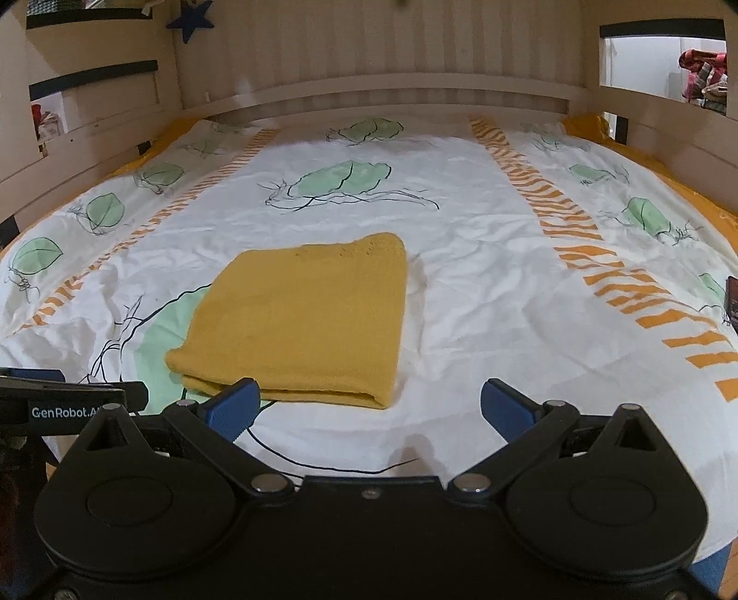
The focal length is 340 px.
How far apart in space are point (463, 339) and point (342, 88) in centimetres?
132.0

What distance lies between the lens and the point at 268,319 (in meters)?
0.299

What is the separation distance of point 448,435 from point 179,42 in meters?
1.846

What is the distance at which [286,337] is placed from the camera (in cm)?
28.3

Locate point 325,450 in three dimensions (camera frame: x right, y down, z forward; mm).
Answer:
(-31, 97, 208)

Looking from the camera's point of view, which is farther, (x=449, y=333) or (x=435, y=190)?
(x=435, y=190)

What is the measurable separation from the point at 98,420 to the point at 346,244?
13.49 inches

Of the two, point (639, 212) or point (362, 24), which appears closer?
point (639, 212)

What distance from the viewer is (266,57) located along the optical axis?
3.811ft

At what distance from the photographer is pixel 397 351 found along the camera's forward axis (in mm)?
265

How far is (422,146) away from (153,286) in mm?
822

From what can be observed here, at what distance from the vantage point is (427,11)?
1001mm

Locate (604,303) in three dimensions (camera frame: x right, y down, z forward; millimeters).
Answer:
(213, 1, 265)

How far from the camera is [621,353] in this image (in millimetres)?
200

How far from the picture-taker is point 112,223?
0.672 metres

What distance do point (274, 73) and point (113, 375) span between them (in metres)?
1.430

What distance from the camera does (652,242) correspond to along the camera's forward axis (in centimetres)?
38.1

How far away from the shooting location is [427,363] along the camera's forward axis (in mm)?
265

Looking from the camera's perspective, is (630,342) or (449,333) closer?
(630,342)

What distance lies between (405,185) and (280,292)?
41.0cm

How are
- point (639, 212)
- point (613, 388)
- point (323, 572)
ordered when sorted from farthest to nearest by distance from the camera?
point (639, 212), point (613, 388), point (323, 572)

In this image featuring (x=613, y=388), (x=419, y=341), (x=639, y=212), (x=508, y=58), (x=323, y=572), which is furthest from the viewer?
(x=508, y=58)

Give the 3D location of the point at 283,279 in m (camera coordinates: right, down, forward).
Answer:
(-0.093, -0.023, 0.346)
